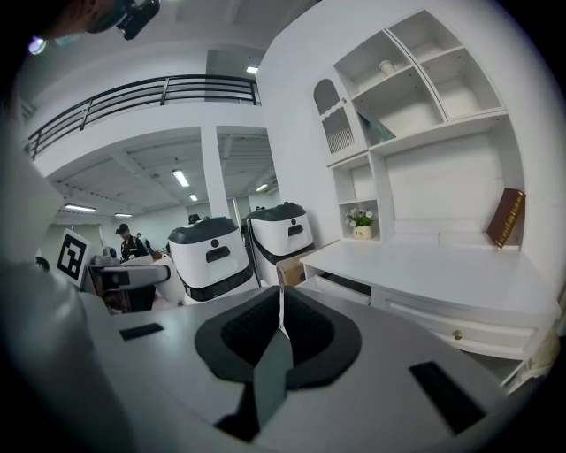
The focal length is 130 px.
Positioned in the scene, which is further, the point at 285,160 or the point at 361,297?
the point at 285,160

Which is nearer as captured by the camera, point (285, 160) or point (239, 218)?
point (285, 160)

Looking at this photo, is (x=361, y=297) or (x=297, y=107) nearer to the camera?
(x=361, y=297)

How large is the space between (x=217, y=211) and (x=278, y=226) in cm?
90.3

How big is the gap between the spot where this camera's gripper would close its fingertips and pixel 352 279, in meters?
0.449

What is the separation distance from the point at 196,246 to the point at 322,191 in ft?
3.724

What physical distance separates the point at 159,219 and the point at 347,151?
19.042ft

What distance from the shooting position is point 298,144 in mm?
1353

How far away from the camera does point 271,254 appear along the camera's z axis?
1.078 m

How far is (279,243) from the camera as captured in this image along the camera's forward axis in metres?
1.074

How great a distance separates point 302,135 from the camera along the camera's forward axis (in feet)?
4.115

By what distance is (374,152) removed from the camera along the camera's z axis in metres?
0.599

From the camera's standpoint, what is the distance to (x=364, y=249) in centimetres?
63.1

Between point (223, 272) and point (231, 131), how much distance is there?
199.2 cm

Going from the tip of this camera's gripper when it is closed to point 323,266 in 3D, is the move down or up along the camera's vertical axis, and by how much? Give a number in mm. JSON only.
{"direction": "down", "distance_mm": 141}

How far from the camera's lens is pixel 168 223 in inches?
157.27

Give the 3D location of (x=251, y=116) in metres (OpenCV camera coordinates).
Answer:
(-0.509, -1.688, 1.740)

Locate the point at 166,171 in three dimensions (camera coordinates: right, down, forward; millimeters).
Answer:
(-2900, -1301, 2554)

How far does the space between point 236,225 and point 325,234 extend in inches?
34.12

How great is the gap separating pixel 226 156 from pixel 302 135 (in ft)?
6.783

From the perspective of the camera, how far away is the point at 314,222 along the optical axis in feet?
4.725

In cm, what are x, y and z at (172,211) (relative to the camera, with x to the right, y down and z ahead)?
(-410.8, -43.6, 406.3)

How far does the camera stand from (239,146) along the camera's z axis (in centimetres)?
263.8

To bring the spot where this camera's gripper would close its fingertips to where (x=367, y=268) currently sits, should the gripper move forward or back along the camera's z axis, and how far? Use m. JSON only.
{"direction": "forward", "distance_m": 0.355}

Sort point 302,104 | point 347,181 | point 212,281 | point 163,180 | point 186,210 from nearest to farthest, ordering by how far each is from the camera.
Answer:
point 212,281
point 347,181
point 302,104
point 163,180
point 186,210

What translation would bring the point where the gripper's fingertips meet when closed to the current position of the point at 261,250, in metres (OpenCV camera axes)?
(-0.189, 0.181, 1.026)

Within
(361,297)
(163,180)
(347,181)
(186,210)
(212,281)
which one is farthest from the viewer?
(186,210)
